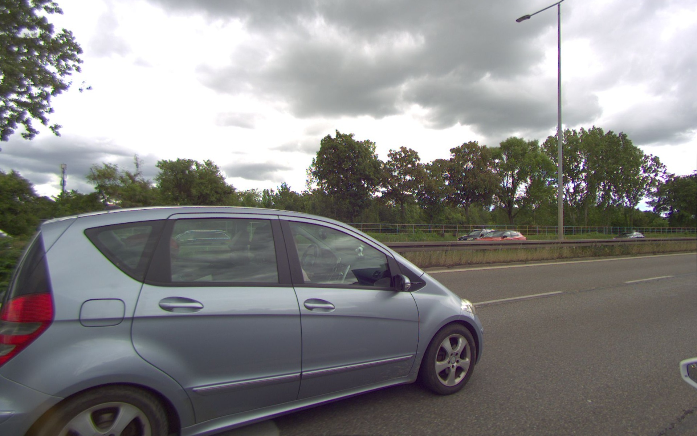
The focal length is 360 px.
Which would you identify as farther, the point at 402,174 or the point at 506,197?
the point at 506,197

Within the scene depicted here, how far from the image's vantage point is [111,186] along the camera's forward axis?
29315 millimetres

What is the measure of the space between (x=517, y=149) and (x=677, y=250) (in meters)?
31.4

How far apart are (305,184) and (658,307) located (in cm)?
3820

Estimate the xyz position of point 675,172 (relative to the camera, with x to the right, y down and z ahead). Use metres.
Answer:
(68.92, -9.90, 75.88)

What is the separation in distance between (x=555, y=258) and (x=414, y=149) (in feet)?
90.1

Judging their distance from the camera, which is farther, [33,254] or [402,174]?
[402,174]

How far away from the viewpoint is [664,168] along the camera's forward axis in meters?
76.6

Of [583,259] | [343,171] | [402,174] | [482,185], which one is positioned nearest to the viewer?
[583,259]

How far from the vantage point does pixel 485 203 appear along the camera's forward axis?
50328 mm

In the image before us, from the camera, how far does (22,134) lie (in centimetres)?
2624

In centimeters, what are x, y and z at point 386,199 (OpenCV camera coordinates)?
(440, -256, 4513)

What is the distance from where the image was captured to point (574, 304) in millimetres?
6505

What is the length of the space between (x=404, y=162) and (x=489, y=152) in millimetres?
13221

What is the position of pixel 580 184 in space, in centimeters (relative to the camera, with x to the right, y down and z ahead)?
(3821, -582, 5955)

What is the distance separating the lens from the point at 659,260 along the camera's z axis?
1416 cm

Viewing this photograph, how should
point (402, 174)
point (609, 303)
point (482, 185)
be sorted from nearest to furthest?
point (609, 303)
point (402, 174)
point (482, 185)

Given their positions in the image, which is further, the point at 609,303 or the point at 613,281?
the point at 613,281

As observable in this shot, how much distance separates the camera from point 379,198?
44.4 metres

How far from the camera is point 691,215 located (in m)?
78.5

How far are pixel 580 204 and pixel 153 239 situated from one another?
72.1 metres

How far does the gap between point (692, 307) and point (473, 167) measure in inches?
1522

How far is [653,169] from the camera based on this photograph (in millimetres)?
63498
